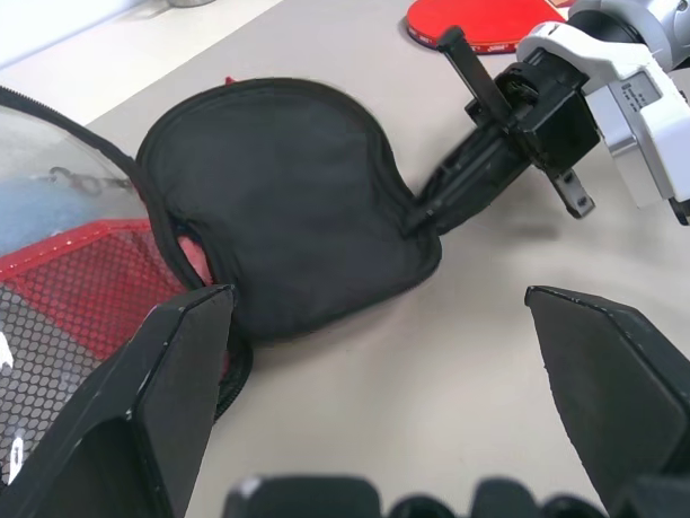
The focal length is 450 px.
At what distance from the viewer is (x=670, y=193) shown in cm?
17.4

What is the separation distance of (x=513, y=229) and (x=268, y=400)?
7.04 inches

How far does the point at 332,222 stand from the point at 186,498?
22.2 centimetres

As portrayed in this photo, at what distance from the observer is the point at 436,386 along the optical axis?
8.63 inches

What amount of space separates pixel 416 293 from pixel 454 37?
0.136 m

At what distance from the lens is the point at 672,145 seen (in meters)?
0.163

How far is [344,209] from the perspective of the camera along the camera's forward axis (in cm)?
29.3

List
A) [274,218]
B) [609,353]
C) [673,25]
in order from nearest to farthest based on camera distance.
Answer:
1. [609,353]
2. [673,25]
3. [274,218]

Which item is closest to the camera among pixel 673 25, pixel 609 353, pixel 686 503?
pixel 686 503

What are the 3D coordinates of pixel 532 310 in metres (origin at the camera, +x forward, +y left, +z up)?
(0.102, -0.044, -0.012)

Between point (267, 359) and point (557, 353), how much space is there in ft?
0.576

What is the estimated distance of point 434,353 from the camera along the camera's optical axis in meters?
0.231

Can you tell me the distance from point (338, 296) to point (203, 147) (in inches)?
7.02

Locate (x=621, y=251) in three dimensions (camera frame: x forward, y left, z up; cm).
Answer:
(26.0, -16.4, 0.5)

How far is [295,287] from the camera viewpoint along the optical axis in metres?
0.254

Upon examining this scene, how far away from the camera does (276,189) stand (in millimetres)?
310

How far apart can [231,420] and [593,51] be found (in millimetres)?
235

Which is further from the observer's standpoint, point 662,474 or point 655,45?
point 655,45

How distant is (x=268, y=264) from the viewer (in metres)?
0.264

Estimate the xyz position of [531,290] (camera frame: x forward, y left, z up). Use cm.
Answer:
(10.3, -4.4, -0.7)

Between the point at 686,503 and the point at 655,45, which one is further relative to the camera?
the point at 655,45

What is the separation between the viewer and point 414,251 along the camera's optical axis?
0.871 feet

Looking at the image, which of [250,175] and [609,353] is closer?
[609,353]
